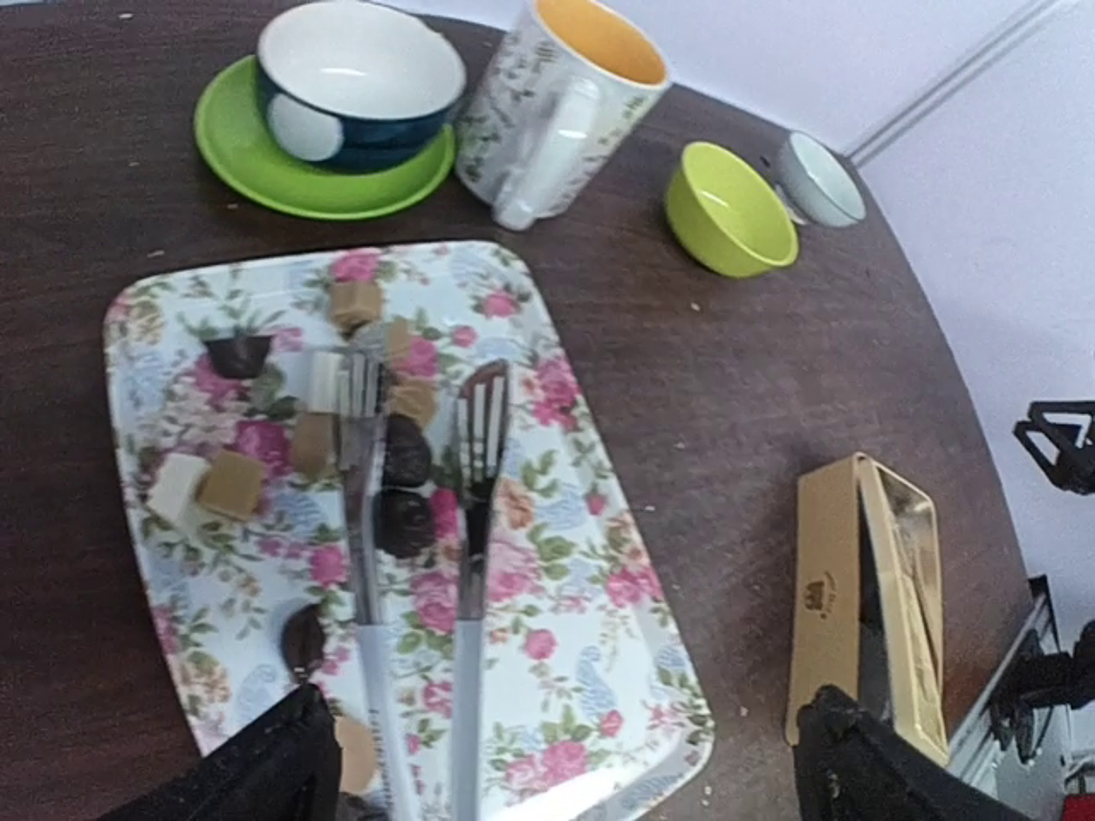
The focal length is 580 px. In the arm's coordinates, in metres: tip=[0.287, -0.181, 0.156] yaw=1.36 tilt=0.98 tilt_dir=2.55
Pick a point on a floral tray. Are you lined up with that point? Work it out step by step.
Floral tray: at (599, 726)
Going straight down, the gripper lands at: (395, 697)
Gap right in the image ≈ 0.095 m
Gap up in the image ≈ -0.011 m
Image right, in the arm's axes = (cos(yaw), sin(yaw)) = (cos(1.36), sin(1.36)) = (0.209, 0.978)
Image up, in the arm's axes = (-sin(yaw), cos(yaw)) = (-0.978, 0.209)
Move = gap right × image right + gap up × image up = 0.095 × (0.209, 0.978) + (-0.011) × (-0.978, 0.209) = (0.031, 0.091) m
Target = tip + move = (0.287, -0.181) + (0.031, 0.091) = (0.318, -0.090) m
Length of the move = √(0.031² + 0.091²) = 0.096 m
Lined up (within 0.02 m)? 0.096 ≥ 0.02, so no
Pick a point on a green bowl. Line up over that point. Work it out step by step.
Green bowl: at (736, 247)
Going straight down, the gripper lands at: (395, 697)
Gap right in the image ≈ 0.179 m
Gap up in the image ≈ 0.276 m
Image right, in the arm's axes = (cos(yaw), sin(yaw)) = (cos(1.36), sin(1.36)) = (0.209, 0.978)
Image up, in the arm's axes = (-sin(yaw), cos(yaw)) = (-0.978, 0.209)
Move = gap right × image right + gap up × image up = 0.179 × (0.209, 0.978) + 0.276 × (-0.978, 0.209) = (-0.233, 0.233) m
Target = tip + move = (0.287, -0.181) + (-0.233, 0.233) = (0.054, 0.052) m
Length of the move = √((-0.233)² + 0.233²) = 0.330 m
Lined up to begin with (within 0.02 m)? 0.330 ≥ 0.02, so no
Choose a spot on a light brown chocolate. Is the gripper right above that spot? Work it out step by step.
Light brown chocolate: at (230, 491)
Going straight down, the gripper lands at: (395, 697)
Gap right in the image ≈ -0.076 m
Gap up in the image ≈ 0.068 m
Image right, in the arm's axes = (cos(yaw), sin(yaw)) = (cos(1.36), sin(1.36)) = (0.209, 0.978)
Image up, in the arm's axes = (-sin(yaw), cos(yaw)) = (-0.978, 0.209)
Move = gap right × image right + gap up × image up = -0.076 × (0.209, 0.978) + 0.068 × (-0.978, 0.209) = (-0.082, -0.060) m
Target = tip + move = (0.287, -0.181) + (-0.082, -0.060) = (0.205, -0.241) m
Length of the move = √((-0.082)² + (-0.060)²) = 0.102 m
Lined up (within 0.02 m)? 0.102 ≥ 0.02, so no
